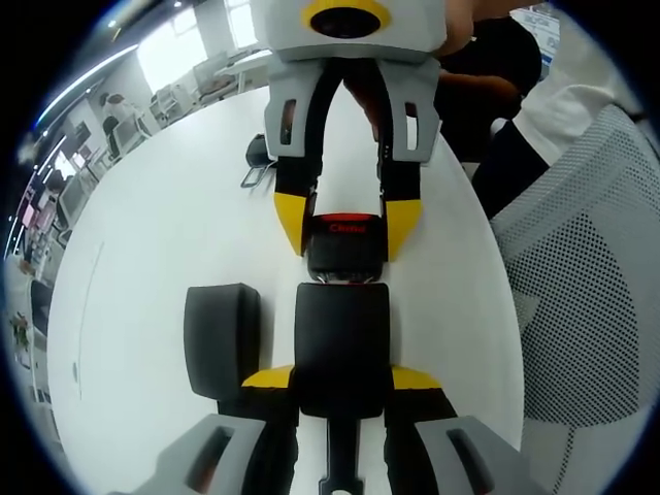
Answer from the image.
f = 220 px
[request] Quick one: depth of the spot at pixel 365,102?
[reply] 11.1 centimetres or so.
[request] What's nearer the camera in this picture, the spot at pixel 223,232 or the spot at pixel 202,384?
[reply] The spot at pixel 202,384, I think.
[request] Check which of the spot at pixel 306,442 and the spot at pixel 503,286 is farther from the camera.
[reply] The spot at pixel 503,286 is the farther one.
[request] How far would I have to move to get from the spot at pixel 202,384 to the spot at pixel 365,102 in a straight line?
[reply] 20.4 centimetres
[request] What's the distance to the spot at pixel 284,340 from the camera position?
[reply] Maybe 13.5 centimetres.
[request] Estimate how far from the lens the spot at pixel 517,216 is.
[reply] It's 14.1 centimetres away.
